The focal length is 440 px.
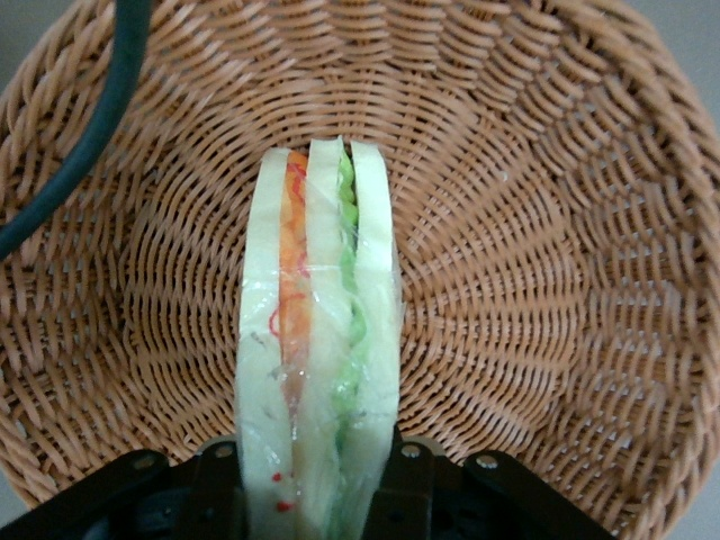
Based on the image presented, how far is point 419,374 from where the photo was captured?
20.2cm

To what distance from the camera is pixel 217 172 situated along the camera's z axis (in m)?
0.192

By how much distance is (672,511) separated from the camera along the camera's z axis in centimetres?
16.6

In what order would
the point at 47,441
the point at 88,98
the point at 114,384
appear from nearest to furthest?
1. the point at 88,98
2. the point at 47,441
3. the point at 114,384

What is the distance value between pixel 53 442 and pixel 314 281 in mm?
144

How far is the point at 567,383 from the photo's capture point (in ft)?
0.672

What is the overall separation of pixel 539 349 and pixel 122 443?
0.197 m

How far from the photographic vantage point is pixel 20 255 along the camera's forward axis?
17.0 cm

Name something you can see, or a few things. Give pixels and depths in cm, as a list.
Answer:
- sandwich (317,360): 12.2 cm

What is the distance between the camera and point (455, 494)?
0.111 metres

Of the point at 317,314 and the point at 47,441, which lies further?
the point at 47,441

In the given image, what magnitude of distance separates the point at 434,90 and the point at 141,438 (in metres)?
0.210

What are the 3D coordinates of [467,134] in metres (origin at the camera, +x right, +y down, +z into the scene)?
(0.045, -0.061, 0.187)

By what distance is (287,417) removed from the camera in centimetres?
11.7

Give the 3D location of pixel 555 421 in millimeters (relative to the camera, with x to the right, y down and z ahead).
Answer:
(91, 69, 205)

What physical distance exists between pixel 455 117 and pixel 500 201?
0.041 meters

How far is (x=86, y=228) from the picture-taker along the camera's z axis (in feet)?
0.611
